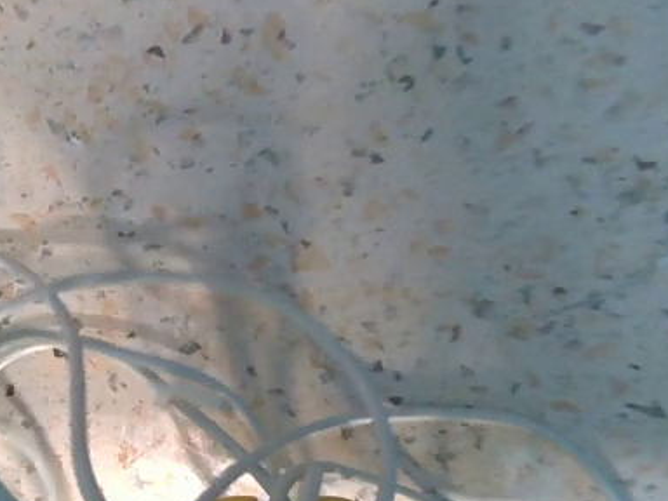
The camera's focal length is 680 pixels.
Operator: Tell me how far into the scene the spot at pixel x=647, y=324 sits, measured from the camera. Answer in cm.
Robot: 9.4 cm
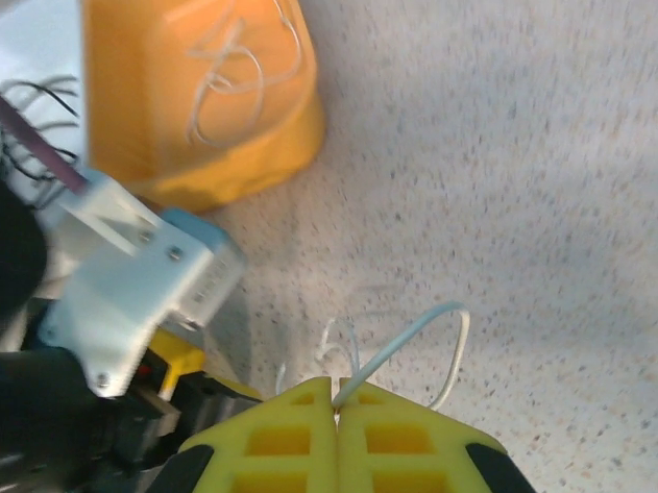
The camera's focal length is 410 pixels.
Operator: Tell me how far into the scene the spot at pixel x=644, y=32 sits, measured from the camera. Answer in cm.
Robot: 26.0 cm
